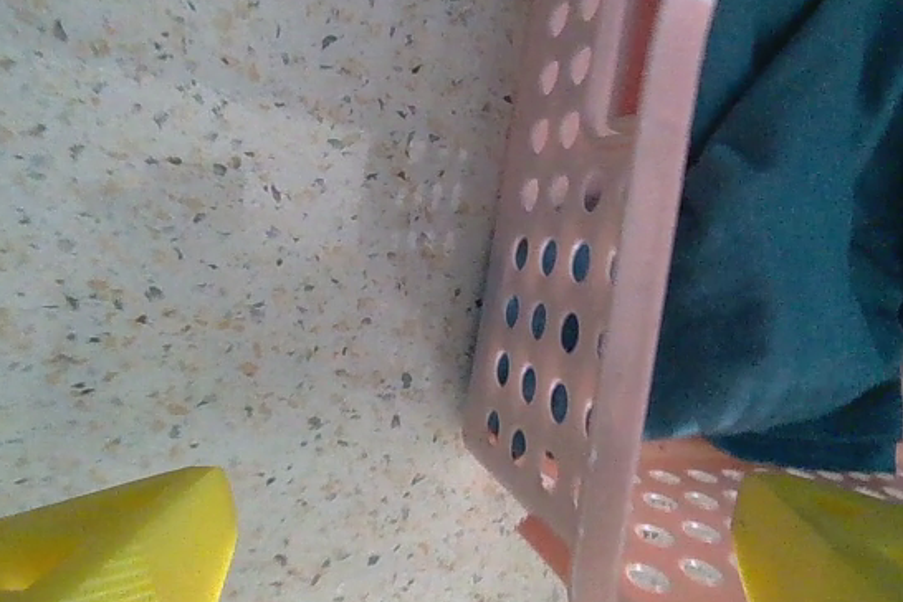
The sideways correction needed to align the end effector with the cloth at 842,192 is 9.9 cm to the right.
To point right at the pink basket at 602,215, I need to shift 2.3 cm to the right and 2.4 cm up.
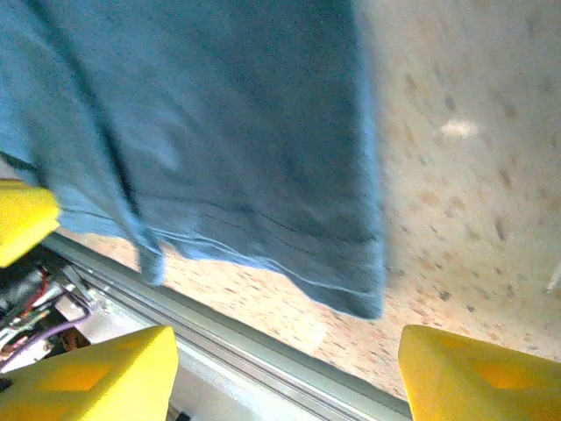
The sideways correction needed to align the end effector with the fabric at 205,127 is 2.4 cm to the left.
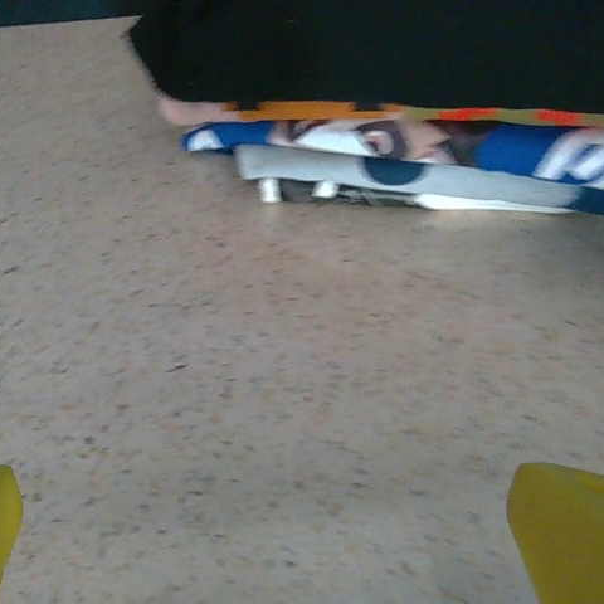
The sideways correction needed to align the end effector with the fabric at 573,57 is 9.4 cm to the right.
